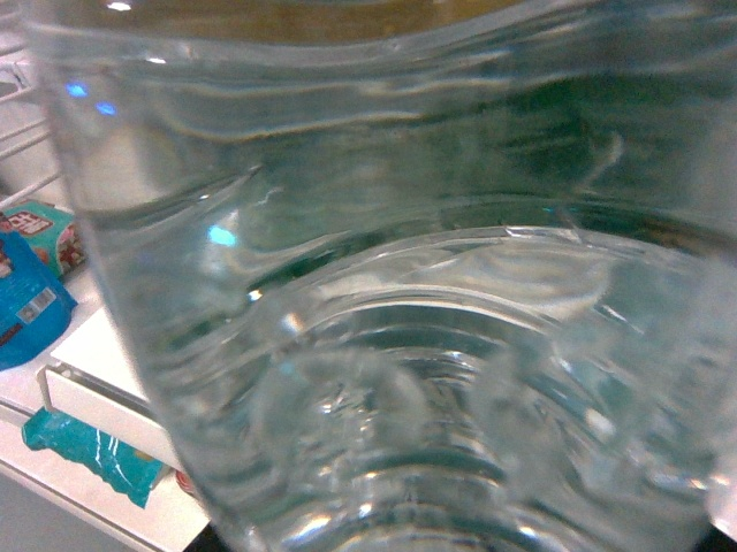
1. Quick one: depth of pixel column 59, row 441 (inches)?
It's roughly 19.6 inches from the lens.
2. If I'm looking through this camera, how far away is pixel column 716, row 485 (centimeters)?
About 21.0 centimeters from the camera.
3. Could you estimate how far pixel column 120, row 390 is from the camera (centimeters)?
It's 27.6 centimeters away.
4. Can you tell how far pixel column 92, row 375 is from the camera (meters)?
It's about 0.285 meters away.
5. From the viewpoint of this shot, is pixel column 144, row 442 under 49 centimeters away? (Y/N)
Y
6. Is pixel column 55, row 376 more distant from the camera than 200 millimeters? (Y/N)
Y
